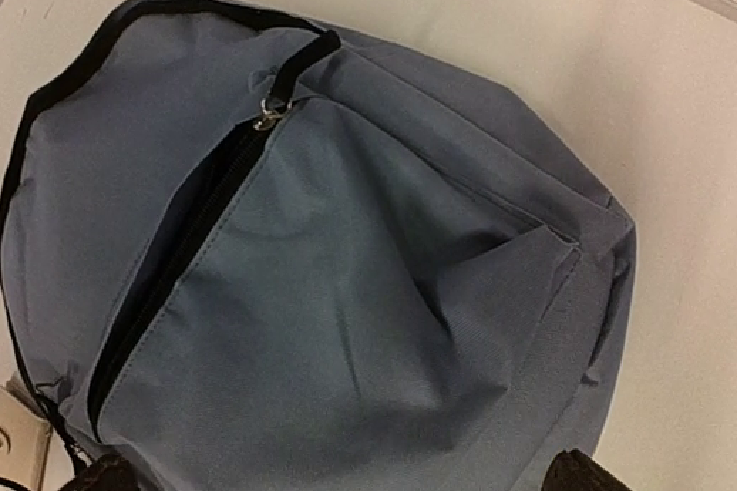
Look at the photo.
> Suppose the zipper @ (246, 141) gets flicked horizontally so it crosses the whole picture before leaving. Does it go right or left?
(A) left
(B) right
B
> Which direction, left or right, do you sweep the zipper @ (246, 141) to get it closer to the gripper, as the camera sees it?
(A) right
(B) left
A
